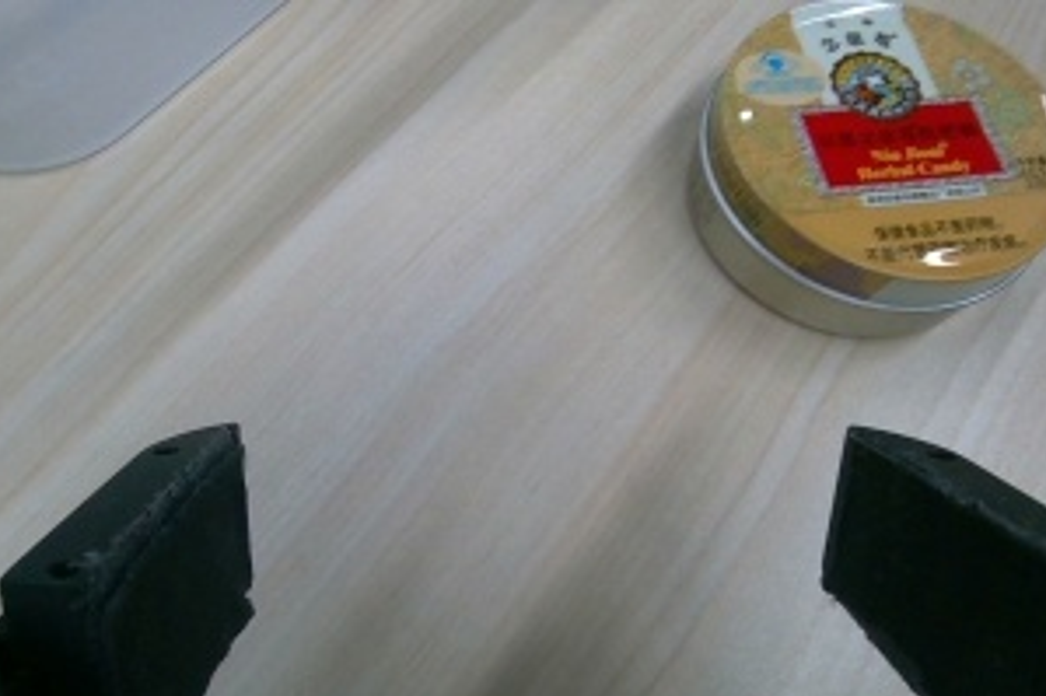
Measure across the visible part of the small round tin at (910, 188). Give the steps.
Physical span ≈ 6.6 cm
Edges: (714, 90), (1036, 251)
Span in the image = √((1036 - 714)² + (251 - 90)²) = 360 px
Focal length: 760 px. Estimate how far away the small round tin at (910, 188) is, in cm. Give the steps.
Depth = focal length · physical span / span in the image = 760 · 6.6 / 360 = 13.9 cm
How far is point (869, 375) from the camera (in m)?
0.154
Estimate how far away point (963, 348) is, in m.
0.157
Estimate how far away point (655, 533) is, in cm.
14.1
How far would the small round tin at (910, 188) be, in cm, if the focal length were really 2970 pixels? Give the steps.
Depth = focal length · physical span / span in the image = 2970 · 6.6 / 360 = 54.5 cm
